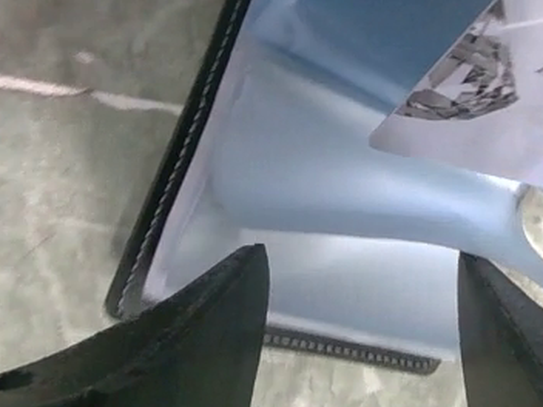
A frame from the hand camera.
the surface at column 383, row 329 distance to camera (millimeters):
209
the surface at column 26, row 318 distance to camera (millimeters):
184
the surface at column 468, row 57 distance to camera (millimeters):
112
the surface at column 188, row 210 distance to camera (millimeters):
177
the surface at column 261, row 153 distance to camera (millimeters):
172
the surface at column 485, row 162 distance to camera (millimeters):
139
